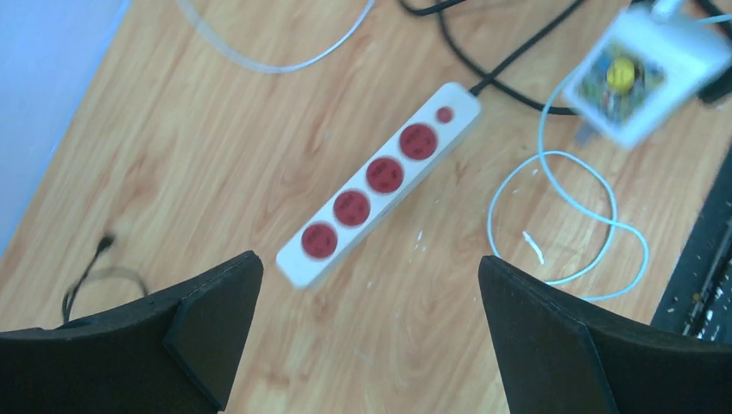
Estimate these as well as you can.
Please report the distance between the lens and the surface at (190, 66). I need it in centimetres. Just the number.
46.6
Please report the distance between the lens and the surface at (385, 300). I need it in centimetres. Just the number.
37.0
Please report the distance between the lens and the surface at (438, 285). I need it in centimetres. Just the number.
36.1
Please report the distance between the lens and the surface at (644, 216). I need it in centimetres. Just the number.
32.8
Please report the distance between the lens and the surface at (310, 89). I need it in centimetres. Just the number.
42.3
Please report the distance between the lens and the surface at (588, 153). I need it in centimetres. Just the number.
34.6
